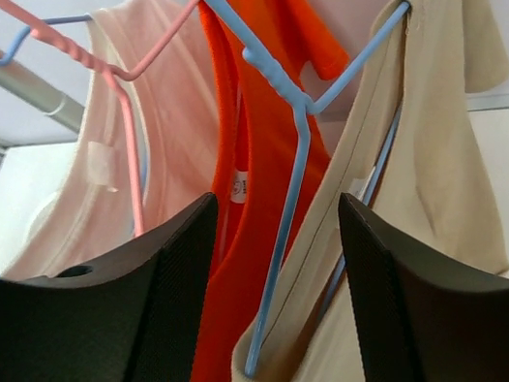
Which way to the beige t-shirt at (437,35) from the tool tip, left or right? right
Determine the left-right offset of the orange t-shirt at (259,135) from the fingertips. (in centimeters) 1.5 left
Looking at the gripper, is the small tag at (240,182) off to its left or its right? left
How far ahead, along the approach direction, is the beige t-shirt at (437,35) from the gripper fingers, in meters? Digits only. 0.140
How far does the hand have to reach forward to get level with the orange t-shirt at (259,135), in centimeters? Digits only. 9.9
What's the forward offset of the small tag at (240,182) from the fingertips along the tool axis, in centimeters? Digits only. 6.4
